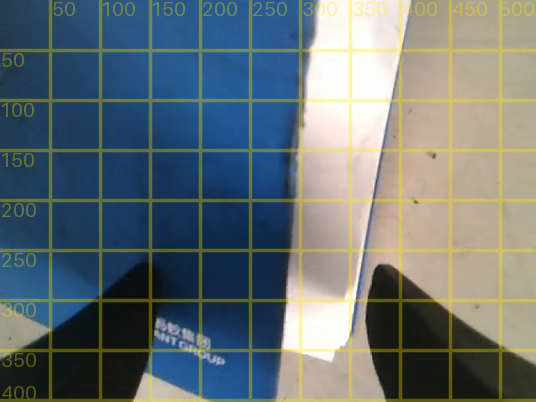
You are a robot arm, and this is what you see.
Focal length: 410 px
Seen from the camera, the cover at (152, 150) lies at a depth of 11.1 cm.
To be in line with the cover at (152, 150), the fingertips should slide 3.0 cm to the left.
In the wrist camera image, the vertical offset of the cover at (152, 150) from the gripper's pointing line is 4.2 cm up.
